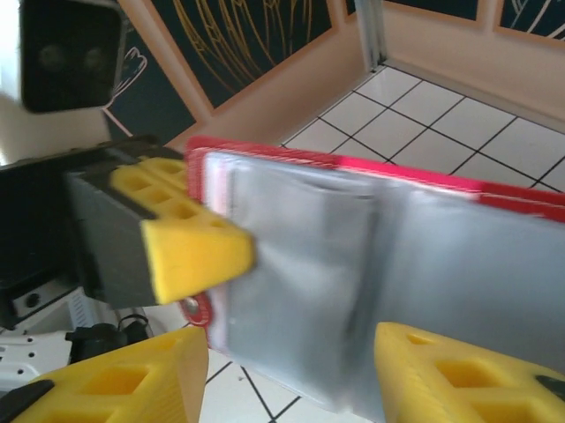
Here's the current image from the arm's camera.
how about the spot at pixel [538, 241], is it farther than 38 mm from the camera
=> Yes
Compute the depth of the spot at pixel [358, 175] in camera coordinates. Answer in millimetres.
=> 108
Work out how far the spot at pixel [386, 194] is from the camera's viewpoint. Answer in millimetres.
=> 106
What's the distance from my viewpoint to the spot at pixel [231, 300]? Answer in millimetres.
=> 143
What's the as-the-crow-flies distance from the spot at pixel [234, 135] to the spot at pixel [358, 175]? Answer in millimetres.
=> 670
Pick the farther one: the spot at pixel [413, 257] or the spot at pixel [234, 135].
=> spot at pixel [234, 135]
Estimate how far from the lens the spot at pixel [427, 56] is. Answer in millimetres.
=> 722
